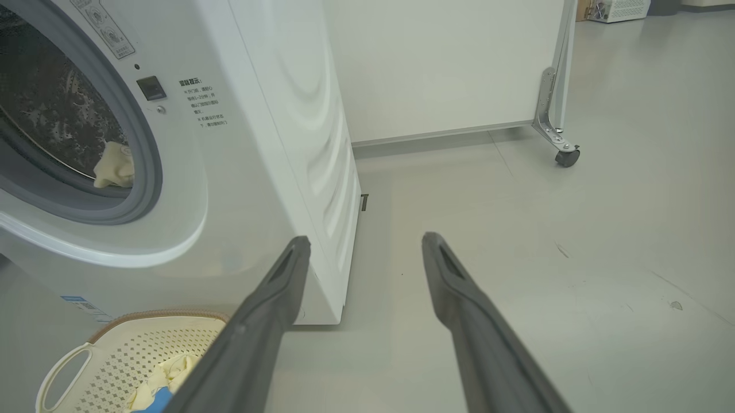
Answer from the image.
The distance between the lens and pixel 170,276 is 0.46 meters.
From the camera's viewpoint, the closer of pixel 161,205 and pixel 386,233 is pixel 161,205.
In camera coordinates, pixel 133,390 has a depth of 0.50 meters.
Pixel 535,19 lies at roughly 0.73 meters from the camera.
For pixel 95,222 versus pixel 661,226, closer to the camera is pixel 95,222.
